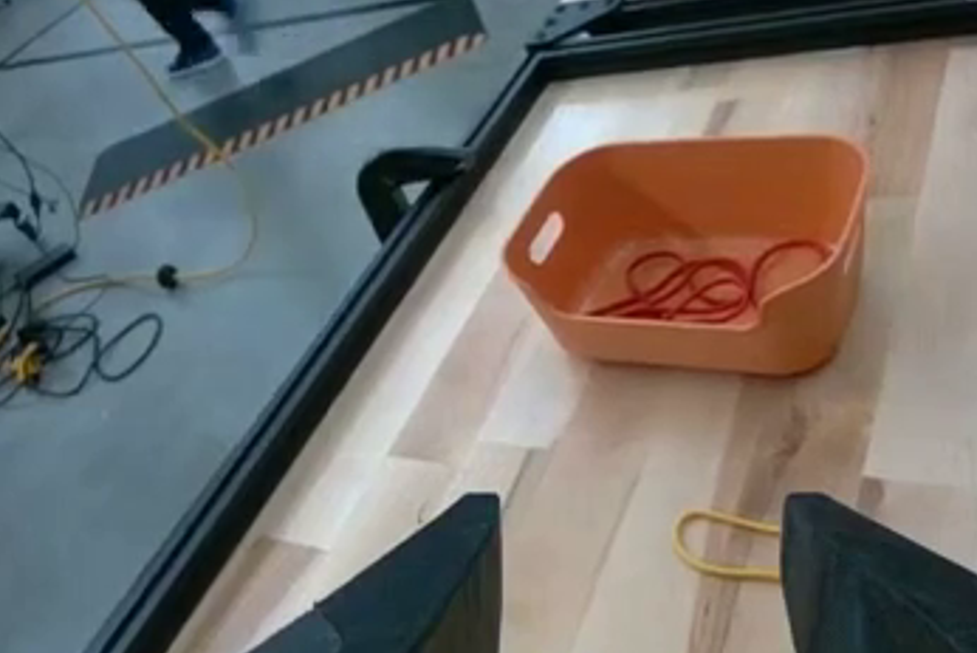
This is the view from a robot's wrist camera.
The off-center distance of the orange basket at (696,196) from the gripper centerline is 55mm right.
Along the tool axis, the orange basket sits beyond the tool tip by 359mm.
